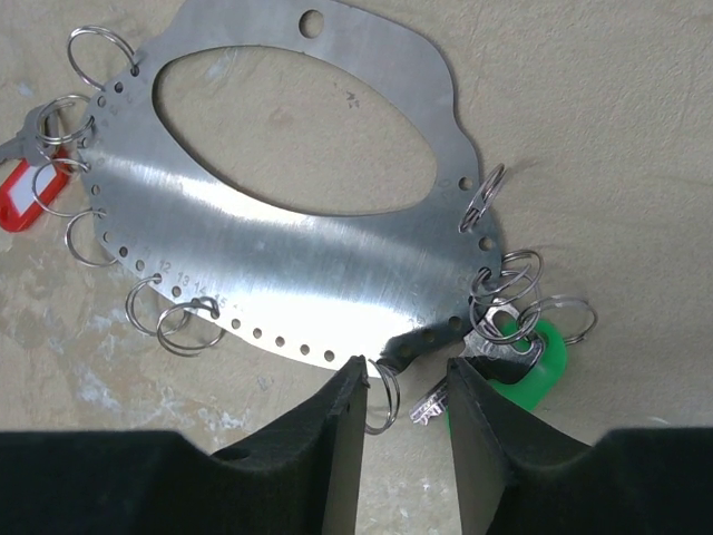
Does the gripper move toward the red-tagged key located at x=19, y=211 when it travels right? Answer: nope
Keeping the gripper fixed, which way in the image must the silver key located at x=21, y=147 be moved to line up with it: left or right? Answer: right
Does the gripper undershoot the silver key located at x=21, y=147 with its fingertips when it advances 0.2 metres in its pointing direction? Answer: nope
